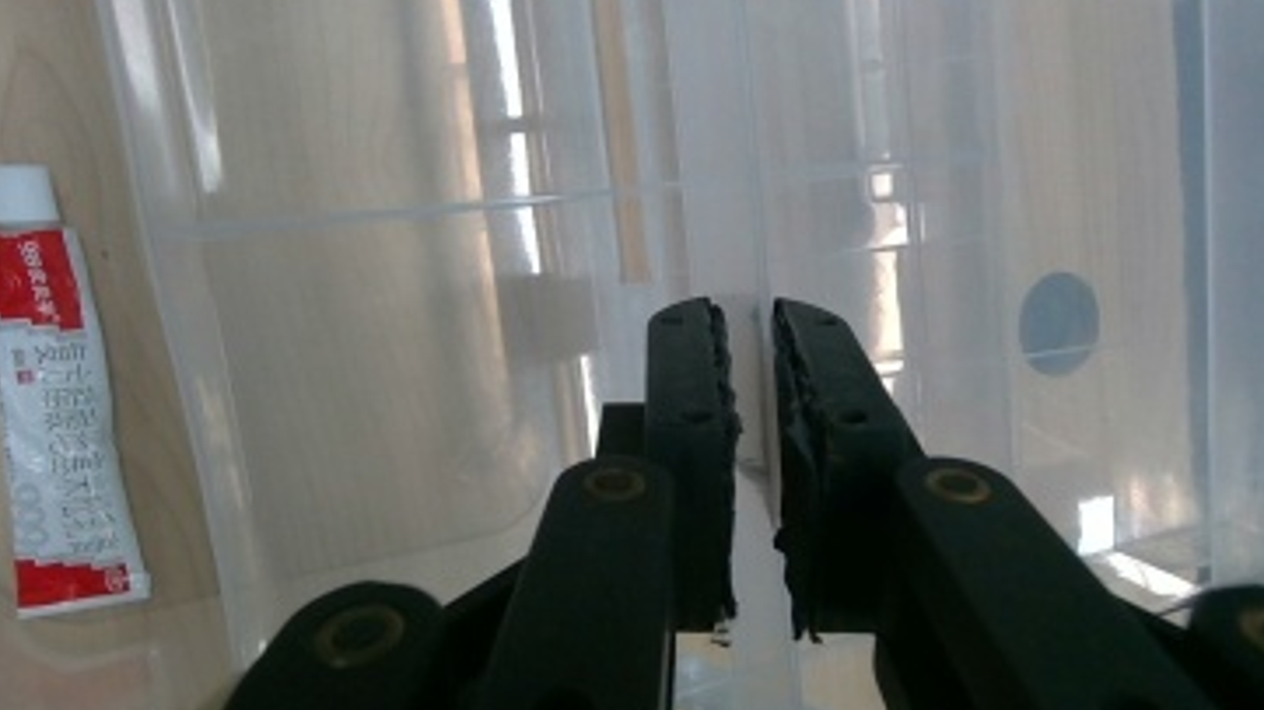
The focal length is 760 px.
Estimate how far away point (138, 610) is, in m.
0.208
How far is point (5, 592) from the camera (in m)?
0.199
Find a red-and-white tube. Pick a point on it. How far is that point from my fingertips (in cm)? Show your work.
Where the fingertips would meet: at (737, 372), depth ≈ 11.2 cm
Red-and-white tube: at (54, 421), depth ≈ 19.0 cm
Forward = object depth - fingertip depth = 19.0 - 11.2 = 7.8 cm
Right of the fingertips ≈ -16.5 cm
Down from the fingertips ≈ 1.8 cm
Straight-line distance = √(forward² + right² + down²) = √(7.8² + (-16.5)² + 1.8²) = 18.3 cm
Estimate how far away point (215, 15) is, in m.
0.205
